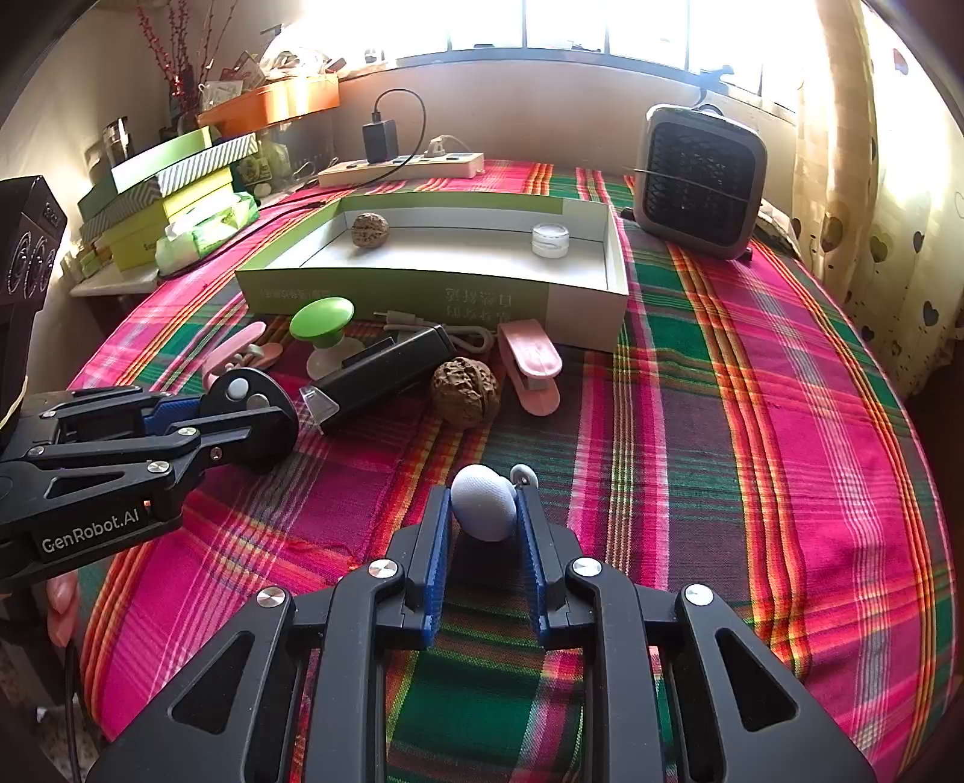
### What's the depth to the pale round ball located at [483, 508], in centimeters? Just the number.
10.8

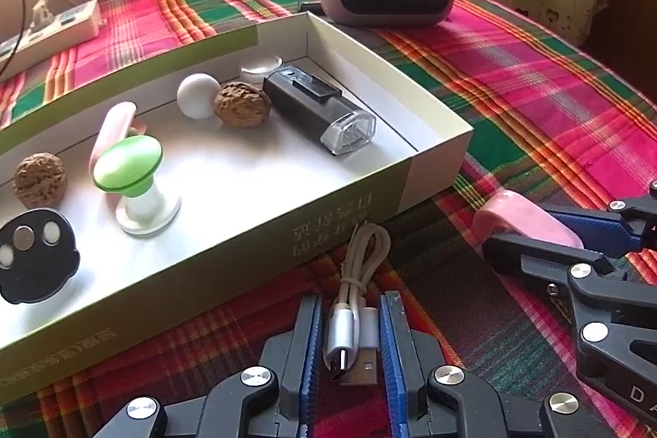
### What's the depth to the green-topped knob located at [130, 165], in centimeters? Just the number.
13.4

